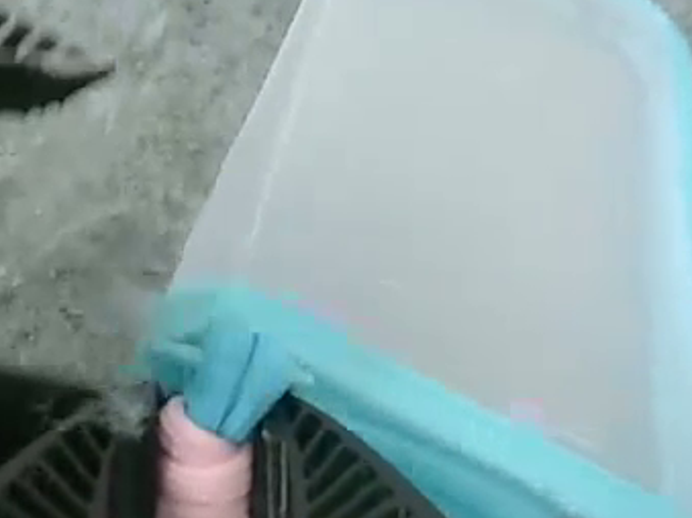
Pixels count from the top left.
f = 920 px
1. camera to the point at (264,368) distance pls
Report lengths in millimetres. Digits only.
120
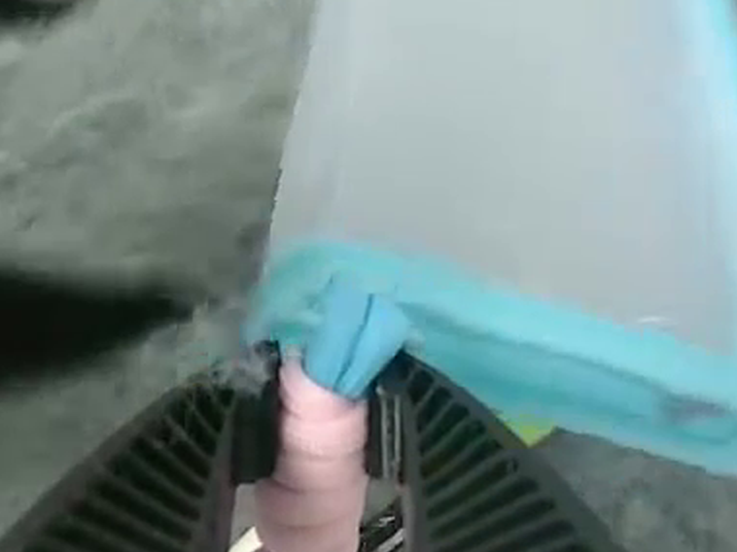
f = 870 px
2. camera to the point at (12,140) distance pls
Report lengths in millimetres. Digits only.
245
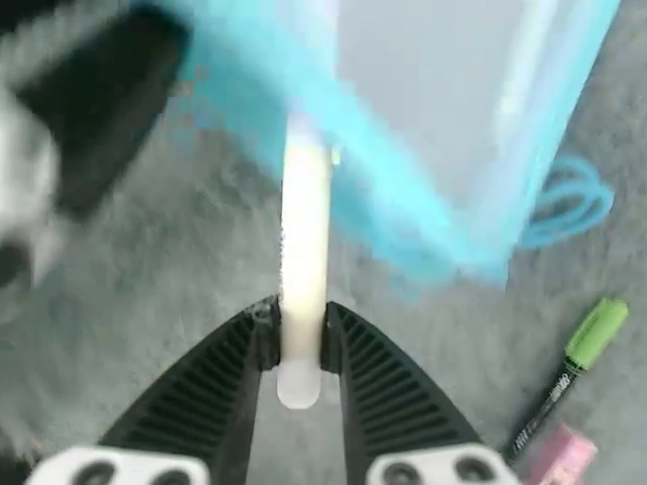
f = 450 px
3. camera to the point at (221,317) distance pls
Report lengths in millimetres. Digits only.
248
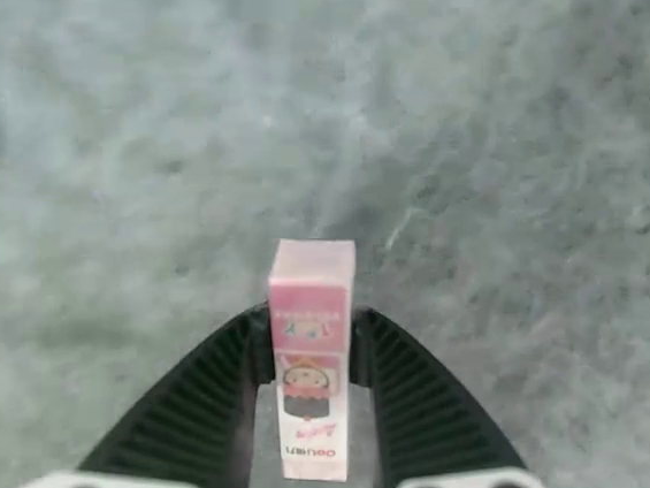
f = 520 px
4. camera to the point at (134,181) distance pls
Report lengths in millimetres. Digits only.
131
